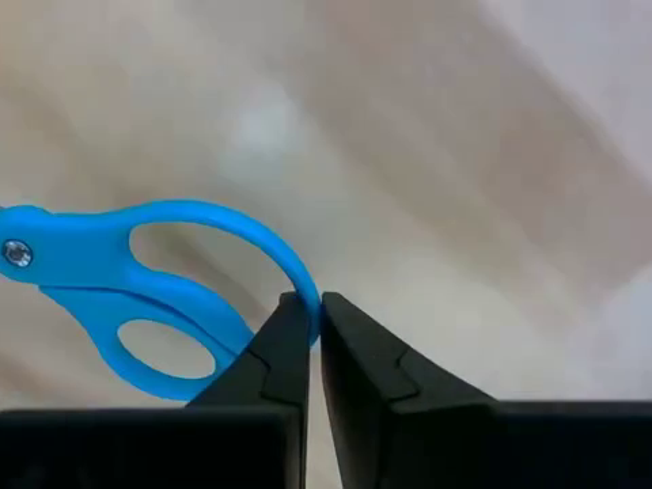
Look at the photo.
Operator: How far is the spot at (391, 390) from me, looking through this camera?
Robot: 6.5 cm
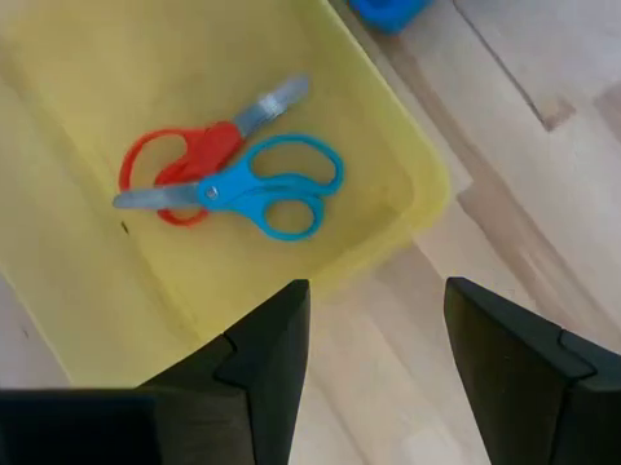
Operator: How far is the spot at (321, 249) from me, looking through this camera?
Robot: 23.6 cm
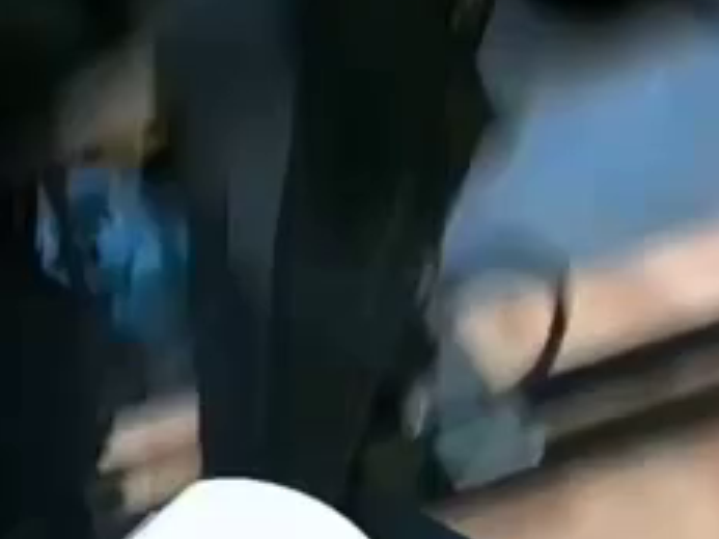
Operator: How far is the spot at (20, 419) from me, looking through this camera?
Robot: 14.7 cm
